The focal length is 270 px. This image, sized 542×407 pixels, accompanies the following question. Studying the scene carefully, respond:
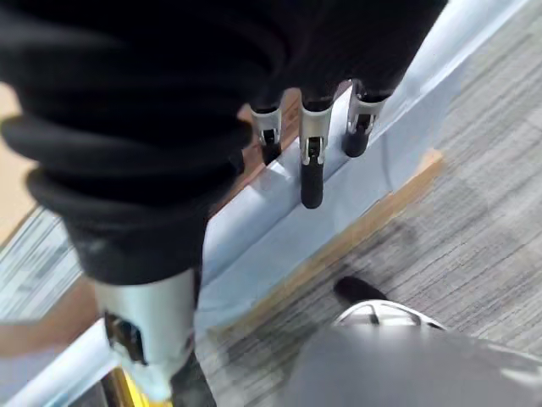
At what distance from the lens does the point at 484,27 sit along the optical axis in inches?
4.77

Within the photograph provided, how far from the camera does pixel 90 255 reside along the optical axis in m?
0.065

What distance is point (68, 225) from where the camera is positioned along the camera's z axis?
6.3 centimetres

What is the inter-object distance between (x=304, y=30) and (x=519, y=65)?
2.864ft

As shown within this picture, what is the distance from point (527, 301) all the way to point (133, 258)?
28.37 inches

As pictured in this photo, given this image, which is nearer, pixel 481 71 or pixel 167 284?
pixel 167 284

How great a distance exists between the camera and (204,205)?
0.066 metres

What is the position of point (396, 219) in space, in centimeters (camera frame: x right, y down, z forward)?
(31.9, 0.3, 62.0)

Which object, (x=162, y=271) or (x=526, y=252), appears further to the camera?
(x=526, y=252)

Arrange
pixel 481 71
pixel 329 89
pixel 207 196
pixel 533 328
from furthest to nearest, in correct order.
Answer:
pixel 481 71 > pixel 533 328 > pixel 329 89 > pixel 207 196

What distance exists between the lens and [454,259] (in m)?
0.564

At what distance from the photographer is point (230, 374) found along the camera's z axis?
26.28 inches

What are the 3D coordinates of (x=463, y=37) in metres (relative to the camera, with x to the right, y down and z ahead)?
(0.095, -0.083, 0.123)

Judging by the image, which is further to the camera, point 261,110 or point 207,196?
point 261,110

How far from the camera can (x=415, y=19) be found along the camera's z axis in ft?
0.222

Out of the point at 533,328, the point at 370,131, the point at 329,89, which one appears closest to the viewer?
the point at 329,89

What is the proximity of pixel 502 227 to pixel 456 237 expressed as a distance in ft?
0.283

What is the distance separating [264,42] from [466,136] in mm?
746

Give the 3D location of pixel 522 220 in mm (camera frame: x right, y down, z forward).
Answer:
(536, 4, 543)

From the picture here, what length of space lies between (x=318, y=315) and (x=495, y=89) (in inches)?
26.29

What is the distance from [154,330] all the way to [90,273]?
0.023 meters

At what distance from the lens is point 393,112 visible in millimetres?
144

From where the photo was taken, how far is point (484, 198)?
0.572 m
